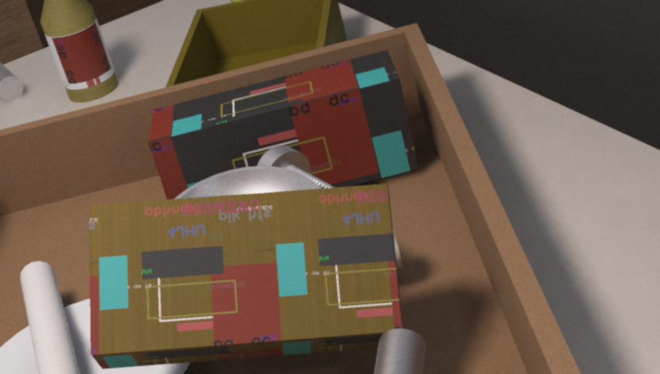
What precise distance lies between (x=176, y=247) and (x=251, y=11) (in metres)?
0.54

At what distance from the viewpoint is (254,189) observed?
807 millimetres

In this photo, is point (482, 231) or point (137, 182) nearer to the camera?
point (482, 231)

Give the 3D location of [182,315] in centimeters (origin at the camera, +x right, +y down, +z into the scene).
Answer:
(-8.3, 7.2, 67.2)

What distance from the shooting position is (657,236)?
2.581ft

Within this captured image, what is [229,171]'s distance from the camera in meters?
0.81

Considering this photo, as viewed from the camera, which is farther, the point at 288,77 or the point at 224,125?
the point at 288,77

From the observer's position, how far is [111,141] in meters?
1.00

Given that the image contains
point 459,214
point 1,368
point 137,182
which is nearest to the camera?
point 1,368

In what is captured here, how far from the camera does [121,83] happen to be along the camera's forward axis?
1.23 m

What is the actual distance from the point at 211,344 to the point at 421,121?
389 mm

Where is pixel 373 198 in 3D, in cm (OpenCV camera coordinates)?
(2.5, 0.7, 69.9)

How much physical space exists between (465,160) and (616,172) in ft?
0.49

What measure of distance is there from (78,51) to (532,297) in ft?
2.24

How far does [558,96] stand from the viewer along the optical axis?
112.8cm

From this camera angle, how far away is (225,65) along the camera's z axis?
1.20 m

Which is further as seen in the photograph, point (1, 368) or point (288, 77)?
point (288, 77)

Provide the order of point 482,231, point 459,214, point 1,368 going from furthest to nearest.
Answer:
point 459,214 > point 1,368 > point 482,231

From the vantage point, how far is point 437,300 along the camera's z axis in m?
0.78

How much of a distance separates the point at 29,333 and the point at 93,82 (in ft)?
1.40

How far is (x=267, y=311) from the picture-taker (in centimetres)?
67.4

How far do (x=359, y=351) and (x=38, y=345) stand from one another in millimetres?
209

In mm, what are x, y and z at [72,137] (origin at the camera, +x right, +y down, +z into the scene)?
(-216, -41, 998)
